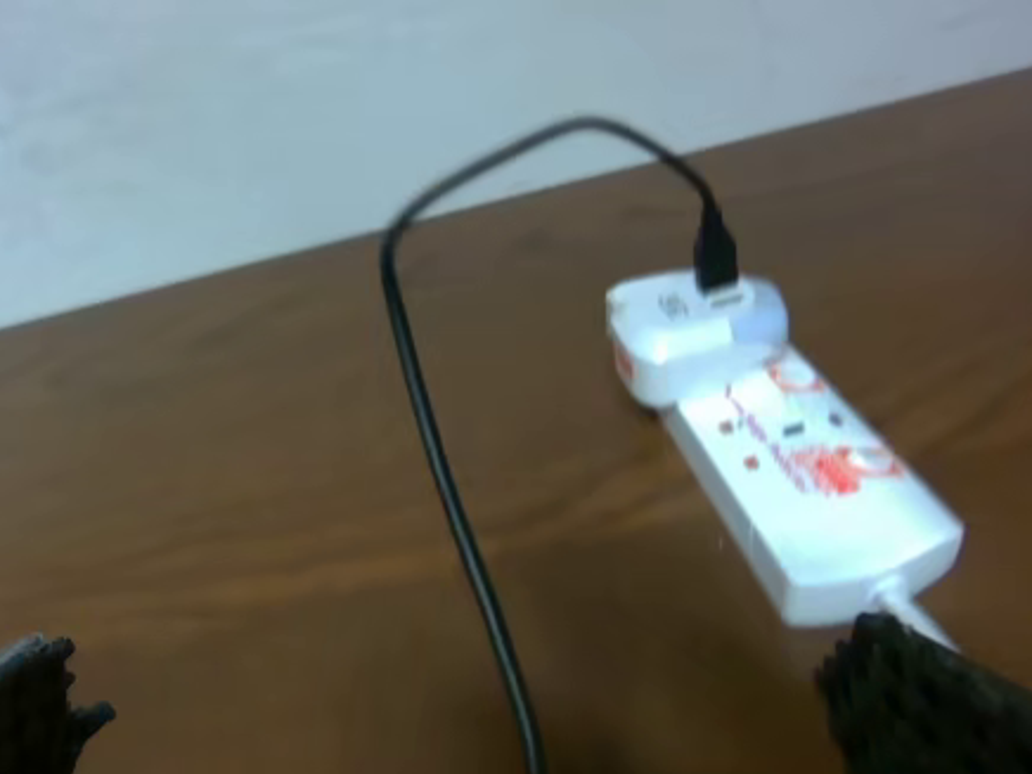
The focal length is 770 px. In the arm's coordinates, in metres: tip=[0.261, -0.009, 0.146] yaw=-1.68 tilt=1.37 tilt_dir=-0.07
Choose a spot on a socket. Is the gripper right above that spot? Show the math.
Socket: pixel (796, 474)
Where the gripper would land: below the image
Error right in the image ≈ 0.107 m
Error up in the image ≈ 0.159 m
Image right, in the arm's axes = (cos(yaw), sin(yaw)) = (cos(-1.68), sin(-1.68)) = (-0.109, -0.994)
Image up, in the arm's axes = (-sin(yaw), cos(yaw)) = (0.994, -0.109)
Move = error right * image right + error up * image up = 0.107 * (-0.109, -0.994) + 0.159 * (0.994, -0.109) = (0.146, -0.124) m
Target = tip + move = (0.261, -0.009) + (0.146, -0.124) = (0.407, -0.133) m
Length of the move = sqrt(0.146^2 + (-0.124)^2) = 0.192 m
Lined up (within 0.02 m)? 0.192 >= 0.02, so no
